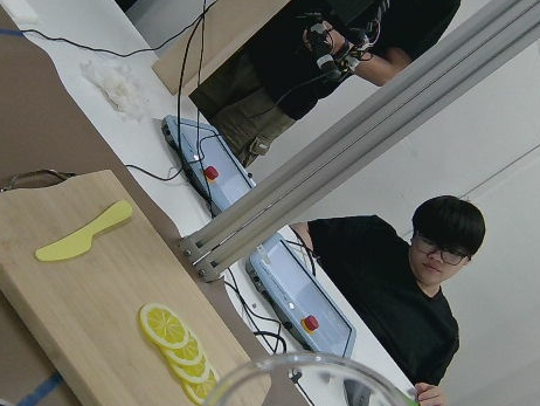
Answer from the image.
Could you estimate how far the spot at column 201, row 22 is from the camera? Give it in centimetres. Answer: 129 cm
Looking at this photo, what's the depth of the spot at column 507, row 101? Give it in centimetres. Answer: 236 cm
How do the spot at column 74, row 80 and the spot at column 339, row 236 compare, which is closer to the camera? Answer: the spot at column 74, row 80
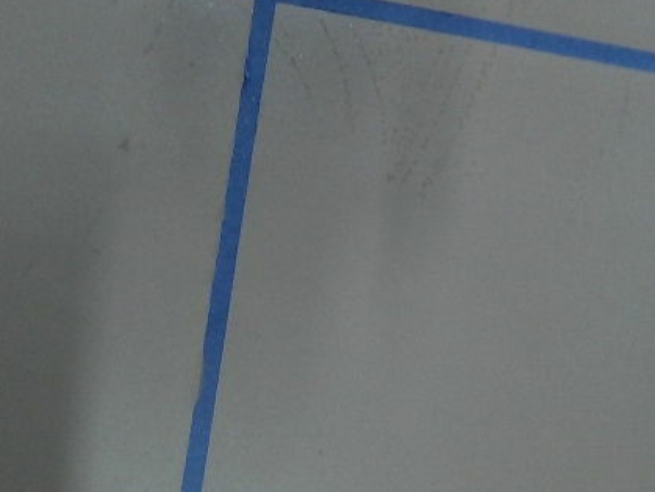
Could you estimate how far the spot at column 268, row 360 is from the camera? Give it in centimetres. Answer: 35 cm
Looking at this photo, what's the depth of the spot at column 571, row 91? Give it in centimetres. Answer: 39 cm
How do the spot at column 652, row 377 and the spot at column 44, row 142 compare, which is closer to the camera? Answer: the spot at column 44, row 142
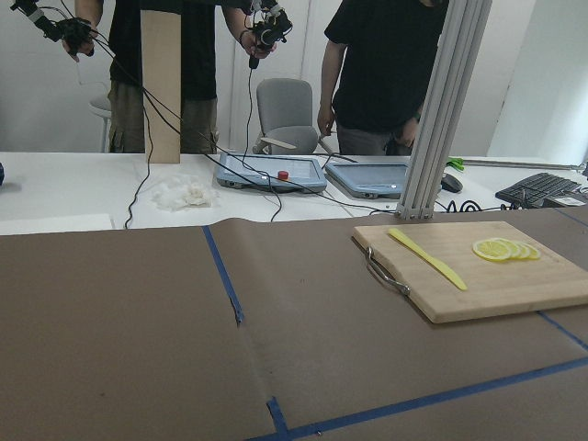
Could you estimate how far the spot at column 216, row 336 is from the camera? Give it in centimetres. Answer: 46 cm
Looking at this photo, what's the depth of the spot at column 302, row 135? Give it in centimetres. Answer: 230 cm
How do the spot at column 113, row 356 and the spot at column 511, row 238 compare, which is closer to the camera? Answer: the spot at column 113, row 356
